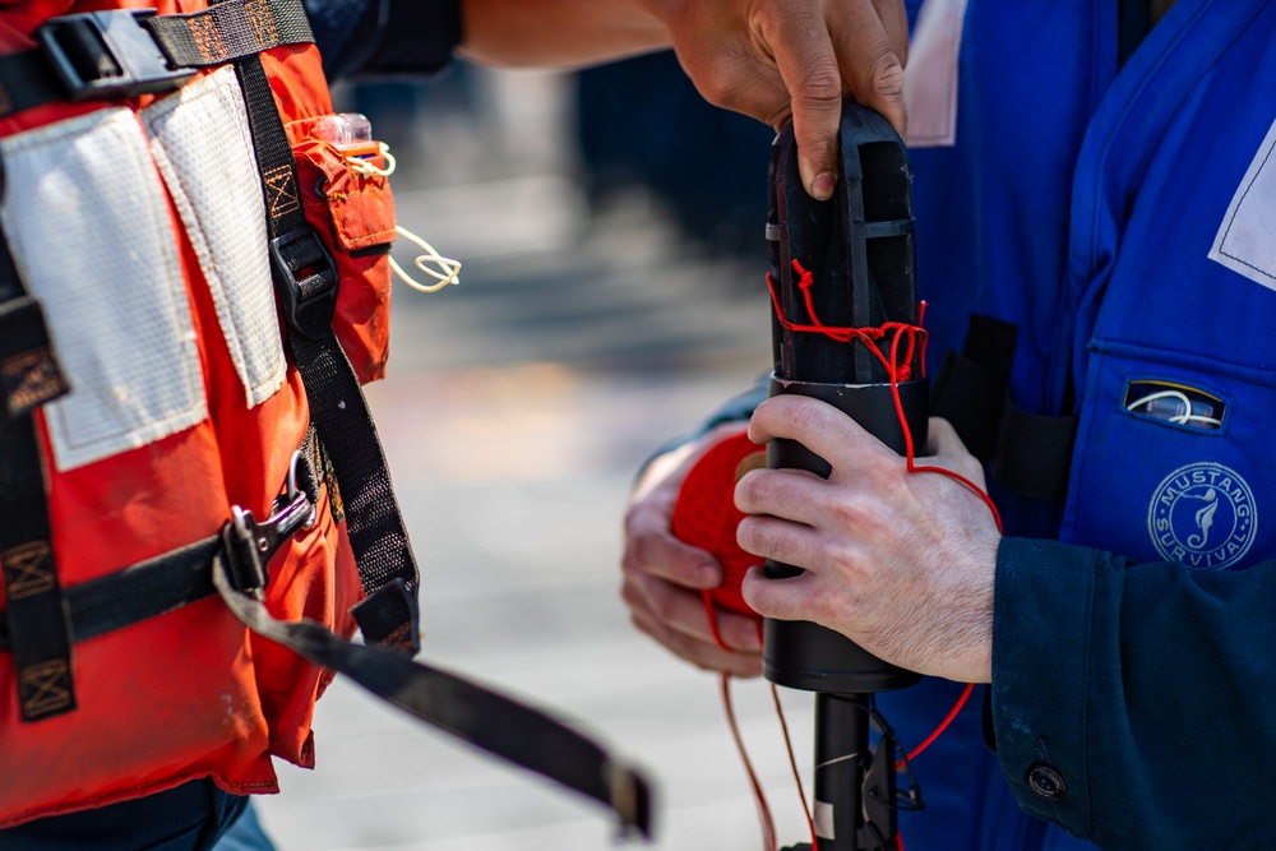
distance from camera to the black plastic buckle at (109, 55) (centimeters) ... 104.3
depth of the white reflective tape at (223, 217) (centimeters) ... 109.3
the white reflective tape at (223, 217) to the black plastic buckle at (109, 55) dist (centimeters) ... 10.3
closest between the spot at (59, 488) and the spot at (847, 648) ... spot at (59, 488)
the spot at (378, 570) depth value (centimeters) ... 123.4
